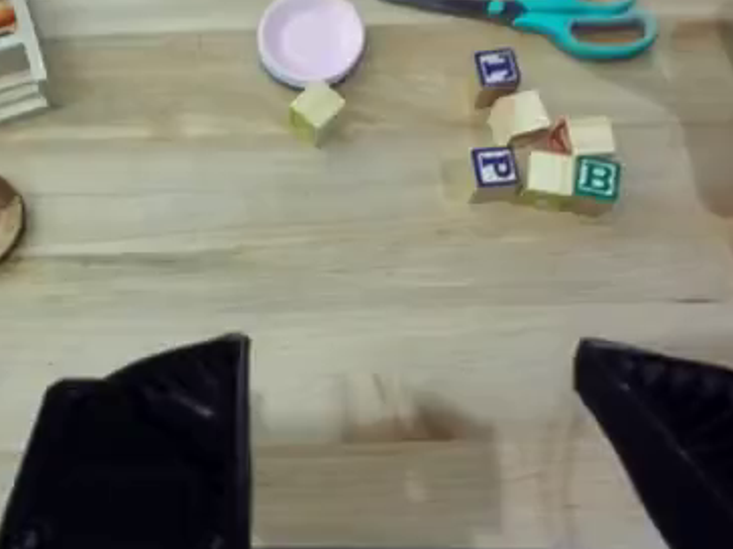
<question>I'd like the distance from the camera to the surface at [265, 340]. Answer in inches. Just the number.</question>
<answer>19.8</answer>
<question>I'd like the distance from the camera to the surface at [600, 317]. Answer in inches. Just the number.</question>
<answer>21.1</answer>
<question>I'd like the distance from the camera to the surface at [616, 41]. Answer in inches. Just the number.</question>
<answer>23.8</answer>
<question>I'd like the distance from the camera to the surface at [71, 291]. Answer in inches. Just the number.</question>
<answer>19.5</answer>
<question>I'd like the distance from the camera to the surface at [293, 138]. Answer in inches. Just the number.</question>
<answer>21.7</answer>
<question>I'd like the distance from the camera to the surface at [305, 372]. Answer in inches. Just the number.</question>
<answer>19.7</answer>
